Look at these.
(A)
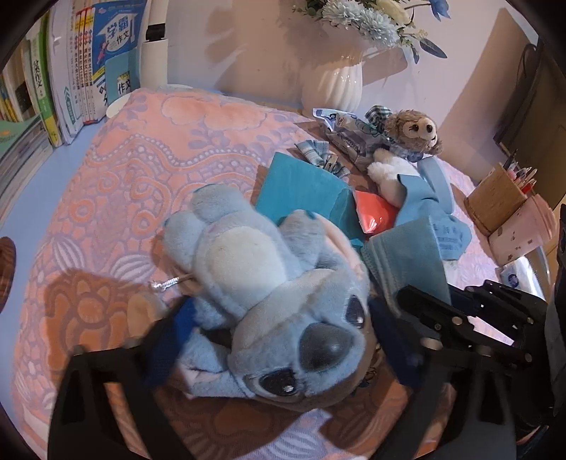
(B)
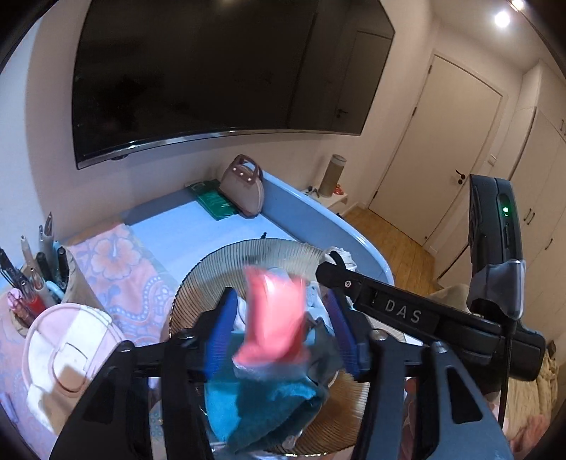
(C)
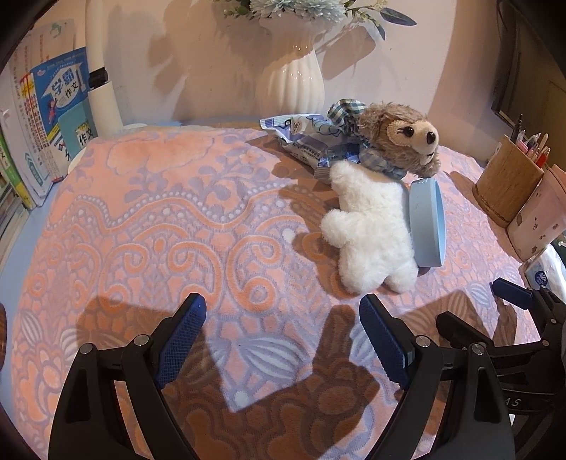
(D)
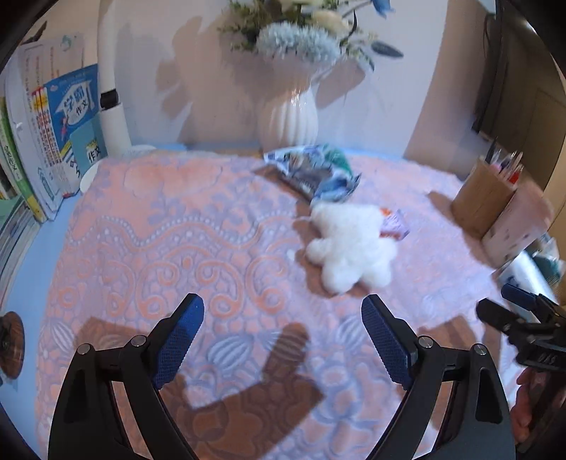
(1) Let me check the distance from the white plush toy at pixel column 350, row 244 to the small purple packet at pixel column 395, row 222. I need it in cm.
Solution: approximately 9.4 cm
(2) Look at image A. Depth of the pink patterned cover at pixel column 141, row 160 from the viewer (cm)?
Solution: approximately 16.3 cm
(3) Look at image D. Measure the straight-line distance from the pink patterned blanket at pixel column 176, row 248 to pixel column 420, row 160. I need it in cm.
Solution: approximately 57.1 cm
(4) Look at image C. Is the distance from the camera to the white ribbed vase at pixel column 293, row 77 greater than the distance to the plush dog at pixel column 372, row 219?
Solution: yes
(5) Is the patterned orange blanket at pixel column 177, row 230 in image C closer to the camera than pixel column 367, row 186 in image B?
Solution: yes
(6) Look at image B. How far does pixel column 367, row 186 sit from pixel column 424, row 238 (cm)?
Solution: approximately 96.1 cm
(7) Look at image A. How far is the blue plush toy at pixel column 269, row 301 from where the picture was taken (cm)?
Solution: approximately 8.3 cm
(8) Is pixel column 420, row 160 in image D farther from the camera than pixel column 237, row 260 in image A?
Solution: yes
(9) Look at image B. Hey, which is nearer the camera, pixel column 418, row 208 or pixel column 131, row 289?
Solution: pixel column 131, row 289
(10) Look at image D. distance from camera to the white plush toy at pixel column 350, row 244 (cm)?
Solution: approximately 17.1 cm
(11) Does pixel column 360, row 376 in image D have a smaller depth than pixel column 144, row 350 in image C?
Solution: no
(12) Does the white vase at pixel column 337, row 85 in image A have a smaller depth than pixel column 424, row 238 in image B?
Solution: yes
